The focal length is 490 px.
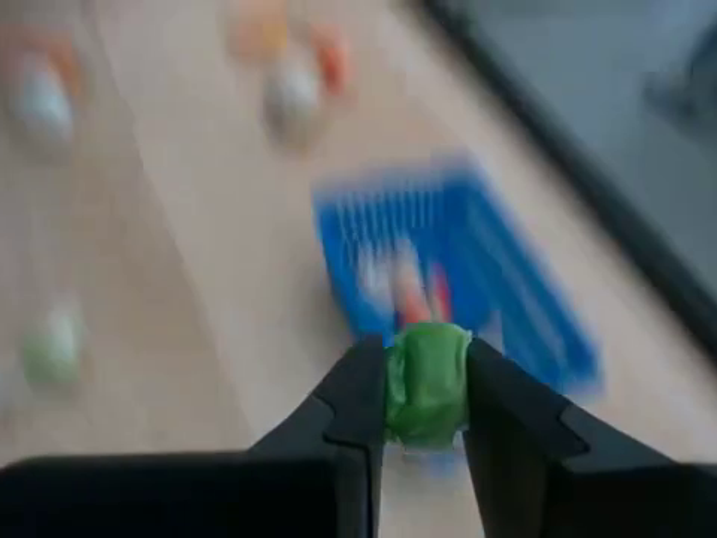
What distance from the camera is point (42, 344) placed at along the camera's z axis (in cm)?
26.6

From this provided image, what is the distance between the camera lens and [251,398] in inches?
10.59

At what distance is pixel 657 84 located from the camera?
81.00 inches

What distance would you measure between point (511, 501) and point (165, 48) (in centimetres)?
43.1

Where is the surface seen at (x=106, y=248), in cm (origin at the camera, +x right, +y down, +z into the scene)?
(-15.2, -1.2, 30.1)

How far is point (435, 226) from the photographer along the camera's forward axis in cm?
33.4

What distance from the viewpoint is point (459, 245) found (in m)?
0.32

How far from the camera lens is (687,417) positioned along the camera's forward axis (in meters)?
0.30

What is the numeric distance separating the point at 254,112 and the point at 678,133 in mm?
2101

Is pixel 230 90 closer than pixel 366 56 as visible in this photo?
Yes

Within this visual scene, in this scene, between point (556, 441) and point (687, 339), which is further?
point (687, 339)

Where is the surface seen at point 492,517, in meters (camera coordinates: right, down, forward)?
(0.023, 0.042, 0.080)

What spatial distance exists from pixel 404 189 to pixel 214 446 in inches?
7.10

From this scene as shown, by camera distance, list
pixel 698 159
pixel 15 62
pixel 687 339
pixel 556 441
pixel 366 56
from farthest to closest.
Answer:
1. pixel 698 159
2. pixel 366 56
3. pixel 15 62
4. pixel 687 339
5. pixel 556 441

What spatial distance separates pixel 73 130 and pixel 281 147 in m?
0.14

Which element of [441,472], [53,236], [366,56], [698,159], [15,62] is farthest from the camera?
[698,159]

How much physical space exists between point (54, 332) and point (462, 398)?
0.848 feet

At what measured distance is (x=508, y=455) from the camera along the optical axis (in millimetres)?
72

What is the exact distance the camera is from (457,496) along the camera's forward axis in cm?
25.8

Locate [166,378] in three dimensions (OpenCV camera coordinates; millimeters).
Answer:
(-103, 60, 267)

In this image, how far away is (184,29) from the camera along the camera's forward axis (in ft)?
1.36

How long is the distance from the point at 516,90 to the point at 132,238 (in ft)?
1.10

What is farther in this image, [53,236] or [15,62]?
[15,62]
